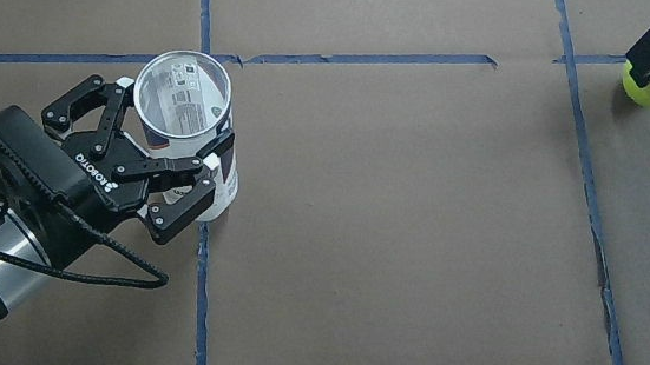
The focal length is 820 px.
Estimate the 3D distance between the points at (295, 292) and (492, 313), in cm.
19.1
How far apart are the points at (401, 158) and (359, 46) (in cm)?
13.6
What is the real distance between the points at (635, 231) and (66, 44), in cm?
62.2
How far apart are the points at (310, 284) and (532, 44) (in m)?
0.37
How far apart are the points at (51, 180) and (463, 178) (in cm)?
48.6
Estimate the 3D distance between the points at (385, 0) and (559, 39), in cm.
19.5
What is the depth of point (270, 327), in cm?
79.8
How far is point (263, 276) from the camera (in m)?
0.82
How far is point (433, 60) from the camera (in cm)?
89.8
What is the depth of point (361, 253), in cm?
82.1
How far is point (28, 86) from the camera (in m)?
0.89
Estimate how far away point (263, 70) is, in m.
0.89
